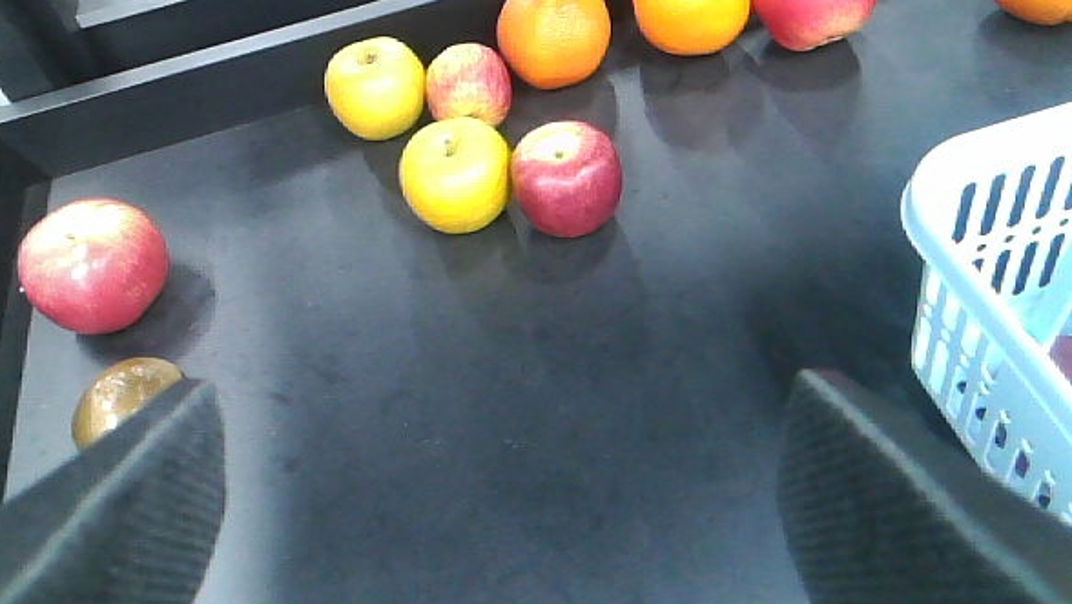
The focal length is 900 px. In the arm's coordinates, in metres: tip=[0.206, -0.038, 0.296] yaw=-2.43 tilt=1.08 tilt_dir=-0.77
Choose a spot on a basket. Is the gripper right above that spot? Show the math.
Basket: at (1007, 203)
Where the gripper would land: below the image
Offset right in the image ~ 0.221 m
Offset up in the image ~ 0.245 m
Image right, in the arm's axes = (cos(yaw), sin(yaw)) = (cos(-2.43), sin(-2.43)) = (-0.757, -0.653)
Image up, in the arm's axes = (-sin(yaw), cos(yaw)) = (0.653, -0.757)
Move = offset right * image right + offset up * image up = 0.221 * (-0.757, -0.653) + 0.245 * (0.653, -0.757) = (-0.007, -0.330) m
New position = tip + move = (0.206, -0.038) + (-0.007, -0.330) = (0.199, -0.368) m
Length of the move = sqrt((-0.007)**2 + (-0.330)**2) = 0.330 m
Lined up (within 0.02 m)? 0.330 >= 0.02, so no
